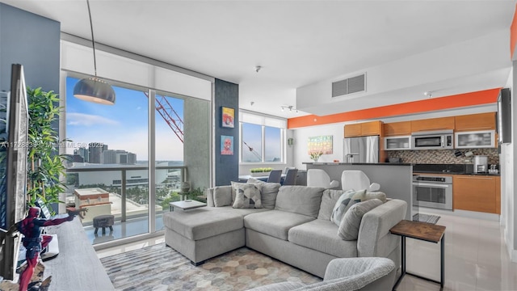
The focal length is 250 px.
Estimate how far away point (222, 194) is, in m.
3.781
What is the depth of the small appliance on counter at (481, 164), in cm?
500.0
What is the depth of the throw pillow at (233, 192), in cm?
383.6
